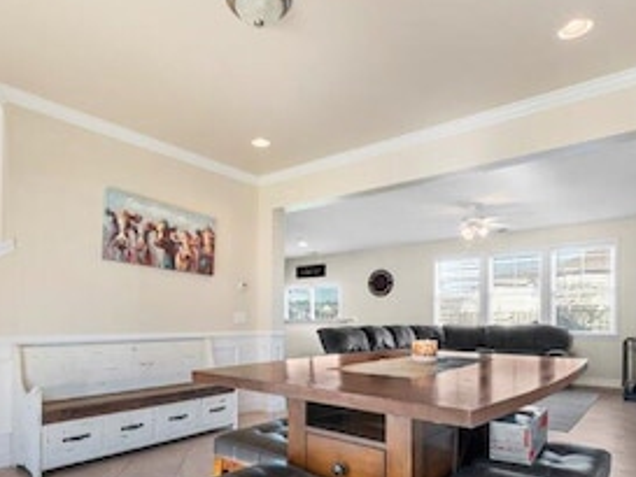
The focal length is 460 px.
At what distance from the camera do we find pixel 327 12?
97.2 inches

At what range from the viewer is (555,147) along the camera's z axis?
3288mm

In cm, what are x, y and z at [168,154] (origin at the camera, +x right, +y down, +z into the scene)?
(-133, -64, 406)

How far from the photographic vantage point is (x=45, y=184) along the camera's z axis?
3.24 m

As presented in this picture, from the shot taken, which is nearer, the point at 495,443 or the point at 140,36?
the point at 495,443

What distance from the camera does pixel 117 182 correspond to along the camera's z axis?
12.0 feet

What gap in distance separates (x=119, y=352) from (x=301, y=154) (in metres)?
2.32

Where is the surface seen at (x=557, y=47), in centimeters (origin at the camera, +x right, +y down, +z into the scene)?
(126, -96, 280)

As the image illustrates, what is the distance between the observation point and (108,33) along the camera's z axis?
2580mm

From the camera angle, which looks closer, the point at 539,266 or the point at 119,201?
the point at 119,201

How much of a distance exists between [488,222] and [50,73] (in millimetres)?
4935

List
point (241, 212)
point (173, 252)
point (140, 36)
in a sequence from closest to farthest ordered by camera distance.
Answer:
point (140, 36) < point (173, 252) < point (241, 212)

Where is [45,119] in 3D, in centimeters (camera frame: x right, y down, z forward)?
(-196, -77, 330)

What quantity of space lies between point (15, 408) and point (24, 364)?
302 mm

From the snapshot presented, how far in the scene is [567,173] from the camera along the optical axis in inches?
187

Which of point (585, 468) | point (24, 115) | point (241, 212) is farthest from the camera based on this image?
point (241, 212)

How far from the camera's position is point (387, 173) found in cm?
403

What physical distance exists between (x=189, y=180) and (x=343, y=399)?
356 cm

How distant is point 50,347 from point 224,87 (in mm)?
2168

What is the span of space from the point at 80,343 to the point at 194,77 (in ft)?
6.71

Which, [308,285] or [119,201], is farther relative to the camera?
[308,285]

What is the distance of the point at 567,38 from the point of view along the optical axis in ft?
8.91

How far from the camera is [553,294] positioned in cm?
705
